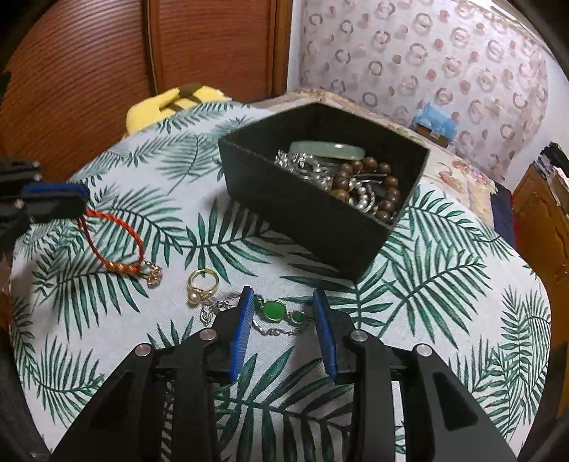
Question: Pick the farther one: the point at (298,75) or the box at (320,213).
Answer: point at (298,75)

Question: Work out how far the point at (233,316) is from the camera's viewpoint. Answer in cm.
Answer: 9.2

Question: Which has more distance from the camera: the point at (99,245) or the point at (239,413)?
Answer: point at (99,245)

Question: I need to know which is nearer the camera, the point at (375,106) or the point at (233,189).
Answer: point at (233,189)

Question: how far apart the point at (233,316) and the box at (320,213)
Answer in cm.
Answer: 6.9

